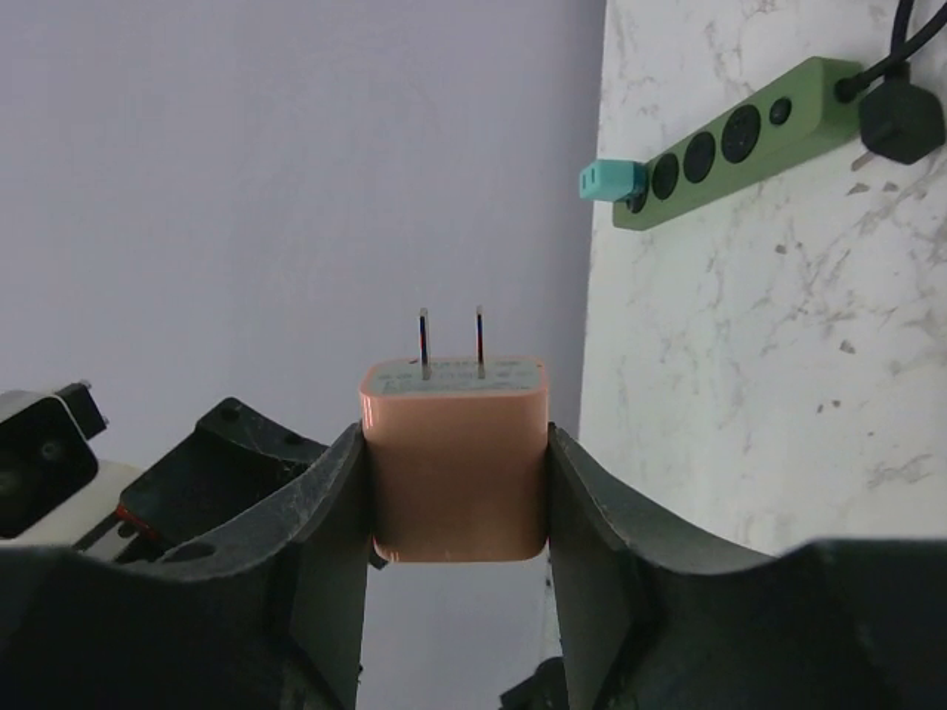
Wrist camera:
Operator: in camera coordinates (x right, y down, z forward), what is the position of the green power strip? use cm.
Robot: [19.0, -13.9, 33.6]
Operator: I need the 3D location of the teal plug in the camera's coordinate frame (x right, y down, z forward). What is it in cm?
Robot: [11.7, -14.7, 48.5]
